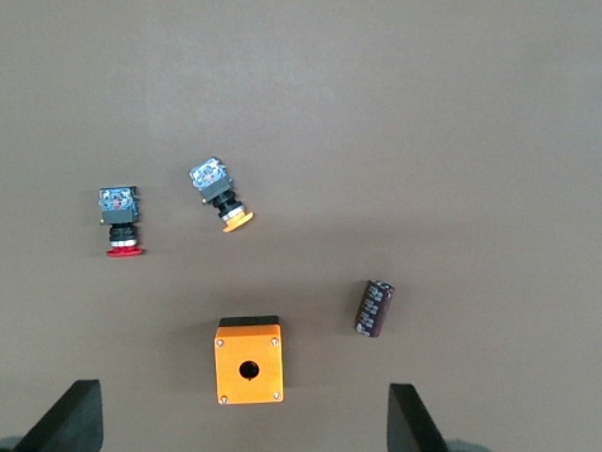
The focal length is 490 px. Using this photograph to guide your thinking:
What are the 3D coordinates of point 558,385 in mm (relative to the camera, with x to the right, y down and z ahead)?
(323, 201, 625)

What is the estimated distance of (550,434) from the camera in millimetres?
636

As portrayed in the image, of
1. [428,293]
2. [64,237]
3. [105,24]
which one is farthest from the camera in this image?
[428,293]

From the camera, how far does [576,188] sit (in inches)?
22.93

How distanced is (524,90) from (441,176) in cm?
13.4

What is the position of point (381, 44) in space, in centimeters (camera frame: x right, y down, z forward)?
(8.9, -20.1, 54.0)

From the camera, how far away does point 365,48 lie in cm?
53.9

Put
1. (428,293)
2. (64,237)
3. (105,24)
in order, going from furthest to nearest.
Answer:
(428,293)
(64,237)
(105,24)

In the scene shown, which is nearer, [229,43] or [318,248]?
[229,43]

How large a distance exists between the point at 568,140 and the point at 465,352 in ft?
0.916

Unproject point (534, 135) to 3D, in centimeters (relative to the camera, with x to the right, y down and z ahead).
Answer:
(26.9, -10.4, 56.9)

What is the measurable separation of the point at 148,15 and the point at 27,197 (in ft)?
0.807

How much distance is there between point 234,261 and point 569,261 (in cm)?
40.3

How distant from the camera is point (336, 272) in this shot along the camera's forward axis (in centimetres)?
58.1

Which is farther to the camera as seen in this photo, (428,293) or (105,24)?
(428,293)

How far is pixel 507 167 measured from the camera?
1.880 ft

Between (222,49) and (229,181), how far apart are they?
0.145 meters

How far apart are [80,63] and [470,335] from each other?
0.553 meters

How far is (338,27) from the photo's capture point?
0.534 metres

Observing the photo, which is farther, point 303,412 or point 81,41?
point 303,412

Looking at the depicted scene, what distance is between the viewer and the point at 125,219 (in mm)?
527

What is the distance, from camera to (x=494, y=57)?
0.550 m

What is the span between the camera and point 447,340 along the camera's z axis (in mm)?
605
